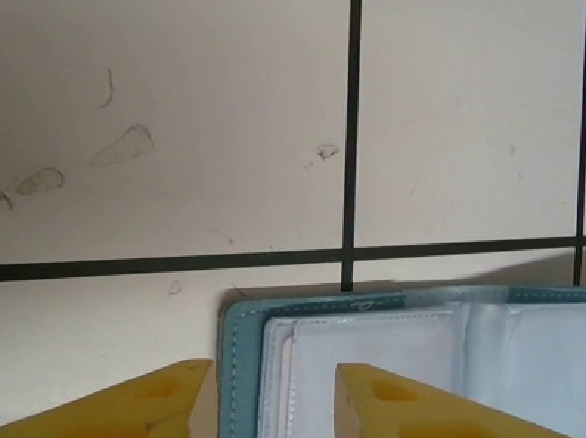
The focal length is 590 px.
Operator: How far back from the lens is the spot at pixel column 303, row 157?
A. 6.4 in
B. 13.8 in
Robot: A
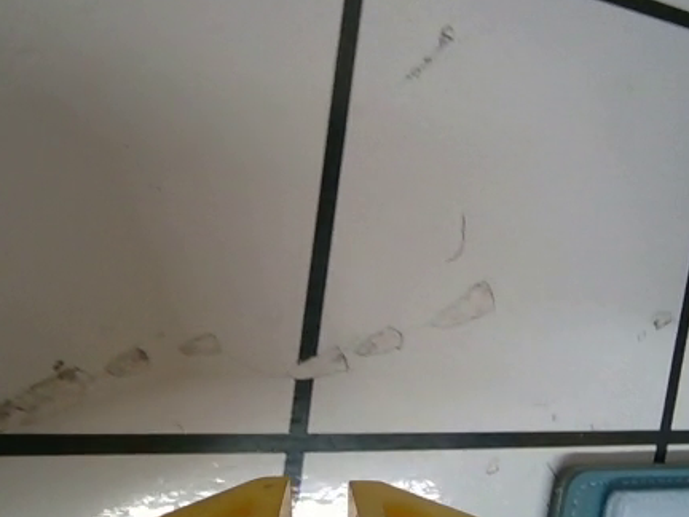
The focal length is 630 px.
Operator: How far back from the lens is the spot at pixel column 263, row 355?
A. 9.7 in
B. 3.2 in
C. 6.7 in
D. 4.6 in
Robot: D
